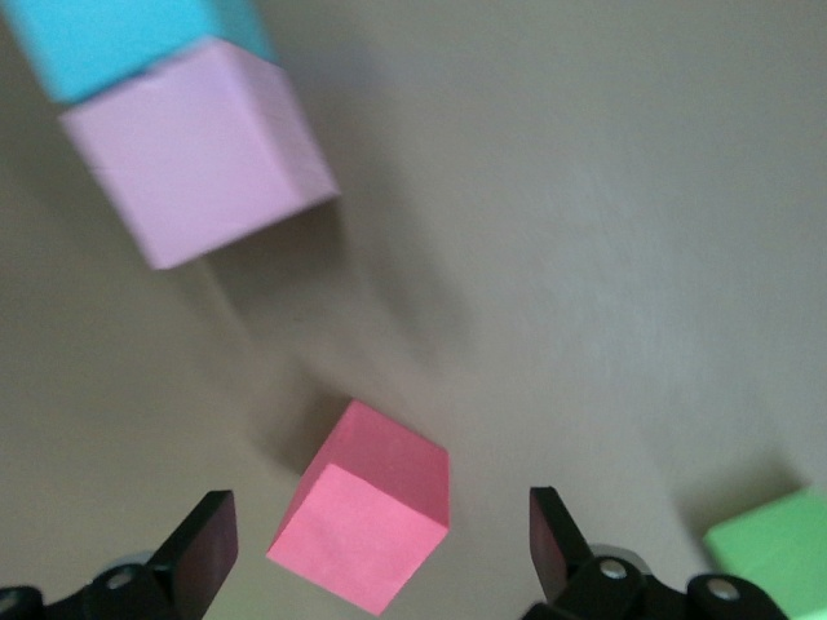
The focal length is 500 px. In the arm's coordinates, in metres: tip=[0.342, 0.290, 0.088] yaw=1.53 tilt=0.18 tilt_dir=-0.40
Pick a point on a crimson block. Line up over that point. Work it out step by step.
Crimson block: at (362, 516)
Where the gripper would land: (405, 377)
Error right in the image ≈ -0.013 m
Error up in the image ≈ -0.032 m
Image right, in the arm's axes = (cos(yaw), sin(yaw)) = (cos(1.53), sin(1.53)) = (0.041, 0.999)
Image up, in the arm's axes = (-sin(yaw), cos(yaw)) = (-0.999, 0.041)
Move = error right × image right + error up × image up = -0.013 × (0.041, 0.999) + (-0.032) × (-0.999, 0.041) = (0.031, -0.014) m
New position = tip + move = (0.342, 0.290) + (0.031, -0.014) = (0.373, 0.276) m
Length of the move = √(0.031² + (-0.014)²) = 0.034 m
Already lined up (within 0.02 m)? 0.034 ≥ 0.02, so no
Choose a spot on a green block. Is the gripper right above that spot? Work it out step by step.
Green block: at (774, 553)
Where the gripper would land: (405, 377)
Error right in the image ≈ 0.181 m
Error up in the image ≈ -0.081 m
Image right, in the arm's axes = (cos(yaw), sin(yaw)) = (cos(1.53), sin(1.53)) = (0.041, 0.999)
Image up, in the arm's axes = (-sin(yaw), cos(yaw)) = (-0.999, 0.041)
Move = error right × image right + error up × image up = 0.181 × (0.041, 0.999) + (-0.081) × (-0.999, 0.041) = (0.088, 0.177) m
New position = tip + move = (0.342, 0.290) + (0.088, 0.177) = (0.430, 0.467) m
Length of the move = √(0.088² + 0.177²) = 0.198 m
Lined up (within 0.02 m)? 0.198 ≥ 0.02, so no
